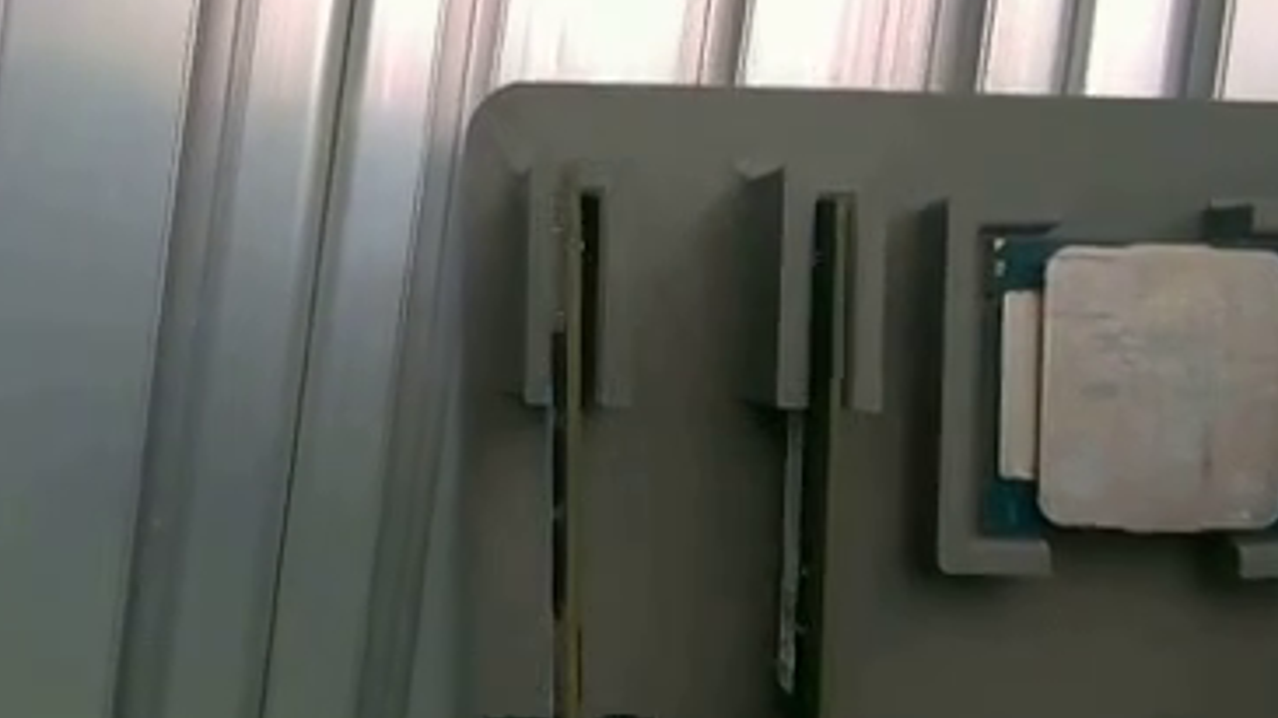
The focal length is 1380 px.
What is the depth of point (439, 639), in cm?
22.7
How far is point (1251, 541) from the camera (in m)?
0.213
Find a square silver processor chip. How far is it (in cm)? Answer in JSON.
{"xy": [1174, 366], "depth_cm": 20.8}
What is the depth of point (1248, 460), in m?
0.209
